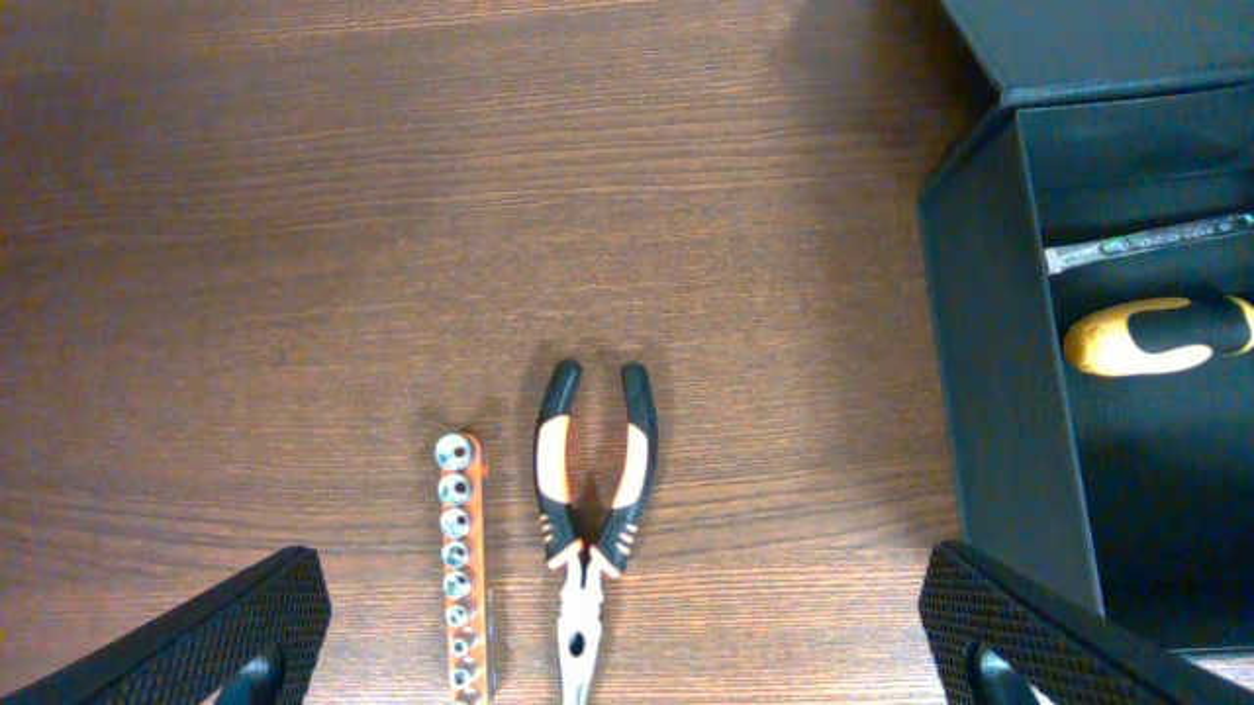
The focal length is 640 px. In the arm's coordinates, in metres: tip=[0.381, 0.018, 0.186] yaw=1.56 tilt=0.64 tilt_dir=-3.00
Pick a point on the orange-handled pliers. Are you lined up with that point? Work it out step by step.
Orange-handled pliers: at (590, 559)
Spot straight below the gripper: (669, 502)
Error right in the picture ≈ -0.034 m
Error up in the picture ≈ -0.023 m
Picture right, in the arm's axes = (cos(yaw), sin(yaw)) = (cos(1.56), sin(1.56)) = (0.011, 1.000)
Picture up, in the arm's axes = (-sin(yaw), cos(yaw)) = (-1.000, 0.011)
Move = error right × picture right + error up × picture up = -0.034 × (0.011, 1.000) + (-0.023) × (-1.000, 0.011) = (0.023, -0.034) m
Target = tip + move = (0.381, 0.018) + (0.023, -0.034) = (0.404, -0.016) m
Length of the move = √(0.023² + (-0.034)²) = 0.041 m
Lined up (within 0.02 m)? 0.041 ≥ 0.02, so no
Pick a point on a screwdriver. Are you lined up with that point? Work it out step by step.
Screwdriver: at (1151, 335)
Spot straight below the gripper: (669, 502)
Error right in the picture ≈ 0.191 m
Error up in the picture ≈ 0.069 m
Picture right, in the arm's axes = (cos(yaw), sin(yaw)) = (cos(1.56), sin(1.56)) = (0.011, 1.000)
Picture up, in the arm's axes = (-sin(yaw), cos(yaw)) = (-1.000, 0.011)
Move = error right × picture right + error up × picture up = 0.191 × (0.011, 1.000) + 0.069 × (-1.000, 0.011) = (-0.067, 0.192) m
Target = tip + move = (0.381, 0.018) + (-0.067, 0.192) = (0.314, 0.210) m
Length of the move = √((-0.067)² + 0.192²) = 0.203 m
Lined up (within 0.02 m)? 0.203 ≥ 0.02, so no
